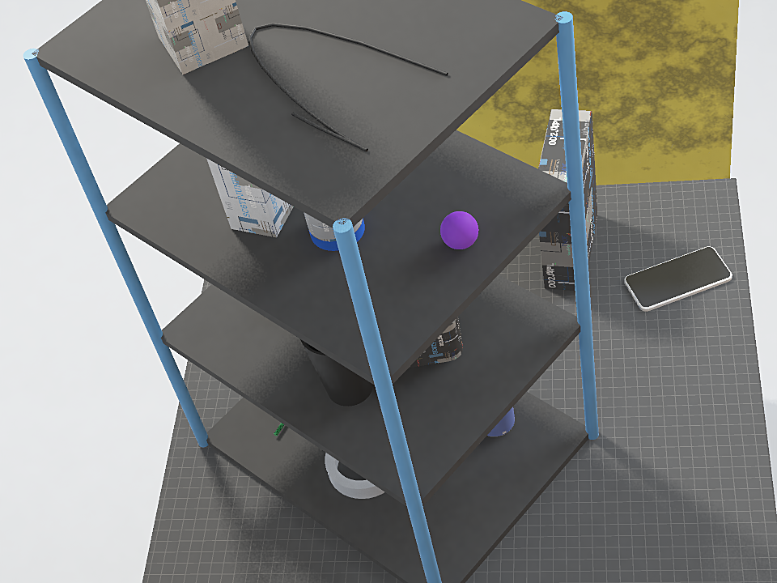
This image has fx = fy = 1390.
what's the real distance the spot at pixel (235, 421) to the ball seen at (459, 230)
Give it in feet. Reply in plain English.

approx 2.1 feet

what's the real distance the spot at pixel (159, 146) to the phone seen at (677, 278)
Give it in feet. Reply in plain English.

approx 6.3 feet

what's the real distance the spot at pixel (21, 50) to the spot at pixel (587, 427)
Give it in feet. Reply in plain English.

approx 8.5 feet

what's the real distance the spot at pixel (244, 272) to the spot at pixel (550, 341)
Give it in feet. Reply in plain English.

approx 1.3 feet

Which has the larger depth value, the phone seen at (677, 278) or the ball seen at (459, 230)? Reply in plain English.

The phone is deeper.

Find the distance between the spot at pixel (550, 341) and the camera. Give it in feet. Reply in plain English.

About 5.4 feet from the camera.

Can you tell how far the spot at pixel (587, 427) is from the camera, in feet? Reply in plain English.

Approximately 6.0 feet.

